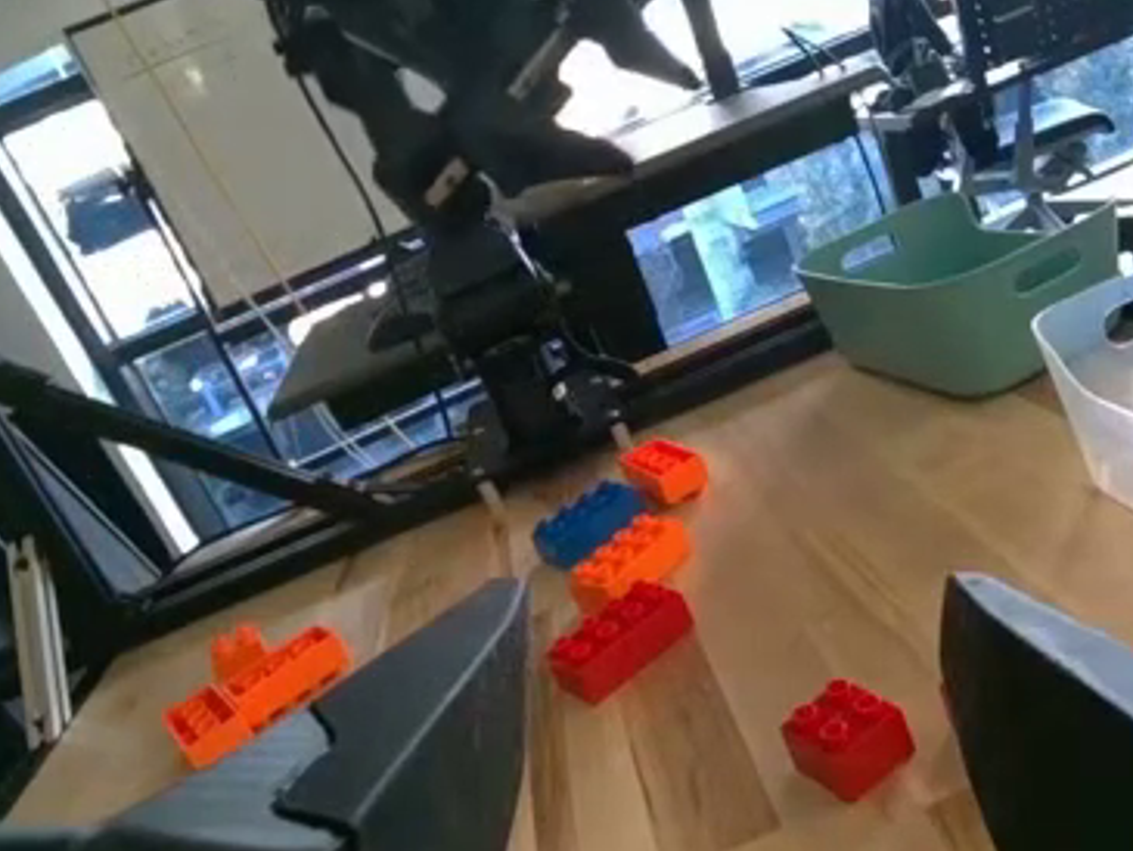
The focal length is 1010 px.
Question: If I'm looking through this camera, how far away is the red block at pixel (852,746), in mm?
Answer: 338

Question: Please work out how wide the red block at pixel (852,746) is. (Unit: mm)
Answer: 38

